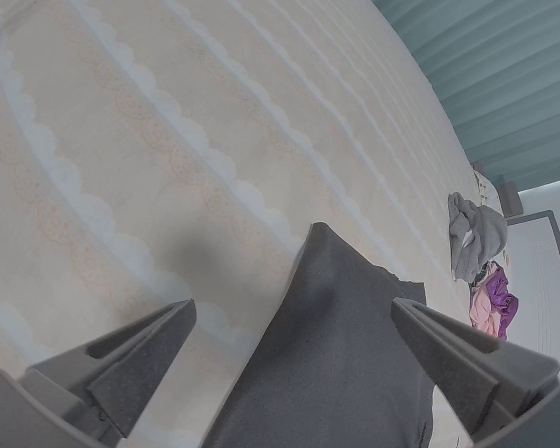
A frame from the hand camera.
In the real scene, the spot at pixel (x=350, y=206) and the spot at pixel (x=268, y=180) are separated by 3.7 inches, point to point.
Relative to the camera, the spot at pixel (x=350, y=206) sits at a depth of 8.1 inches.
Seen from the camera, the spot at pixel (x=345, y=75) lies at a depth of 10.1 inches.
